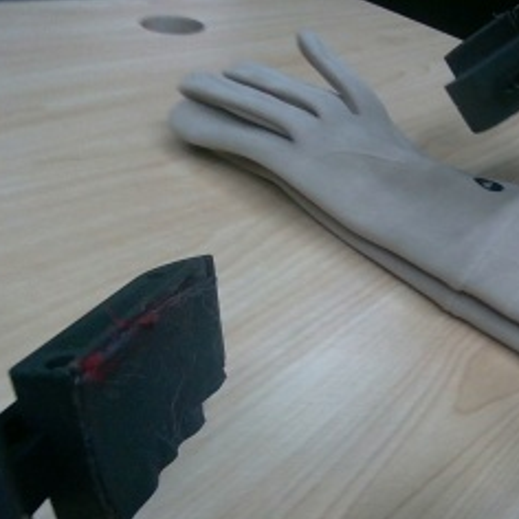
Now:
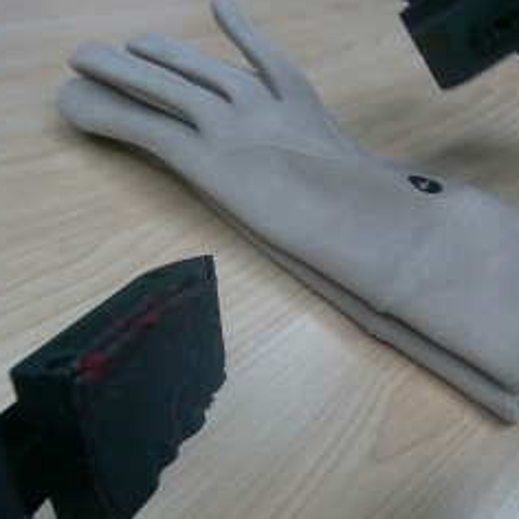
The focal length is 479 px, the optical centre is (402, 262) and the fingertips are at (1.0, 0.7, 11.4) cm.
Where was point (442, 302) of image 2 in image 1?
[511, 281]
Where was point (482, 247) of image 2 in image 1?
out of view
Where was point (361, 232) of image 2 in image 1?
[436, 223]
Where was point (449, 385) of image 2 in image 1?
[518, 355]
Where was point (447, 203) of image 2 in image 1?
[509, 200]
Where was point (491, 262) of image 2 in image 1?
out of view
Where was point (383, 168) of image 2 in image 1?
[452, 170]
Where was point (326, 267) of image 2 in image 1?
[407, 252]
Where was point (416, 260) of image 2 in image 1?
[486, 246]
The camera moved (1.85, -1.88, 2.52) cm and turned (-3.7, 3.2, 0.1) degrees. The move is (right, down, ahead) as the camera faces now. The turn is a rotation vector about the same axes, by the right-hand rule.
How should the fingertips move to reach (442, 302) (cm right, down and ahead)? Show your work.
Same point in image 1: (511, 281)
Lens distortion: small
Corrected for the turn = (511, 281) rotated by (3.7, -3.2, -0.1) degrees = (483, 250)
Parallax in y = 250 - 302 = -52 px
Pixels from centre = 250 - 262 = -12 px
Depth = (focal length × move down - pixels from centre × move ahead) / parallax = (479 × (-1.88) - (-12) × 2.52) / (-52) = (-900.52 - (-30.24)) / (-52) = -870.28 / (-52) = 16.7 cm
Right of the camera = (x - centre x) × depth / focal length = (442 - 402) × 16.7 / 479 = 1.4 cm
Down from the camera = (y - centre y) × depth / focal length = (302 - 262) × 16.7 / 479 = 1.4 cm
Offset = (right, down, depth) - fingertips = (1.4, 1.4, 16.7) - (1.0, 0.7, 11.4) = (0.4, 0.7, 5.3) cm
Between the fingers? no
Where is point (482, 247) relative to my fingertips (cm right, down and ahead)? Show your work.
Same point in image 1: out of view, so can't triangulate
Depth by eye ≈ 18.3 cm
Right of the camera = (x - centre x) × depth / focal length = (482 - 402) × 18.3 / 479 = 3.1 cm
Down from the camera = (y - centre y) × depth / focal length = (247 - 262) × 18.3 / 479 = -0.6 cm
Offset = (right, down, depth) - fingertips = (3.1, -0.6, 18.3) - (1.0, 0.7, 11.4) = (2.1, -1.3, 6.9) cm
Between the fingers? no
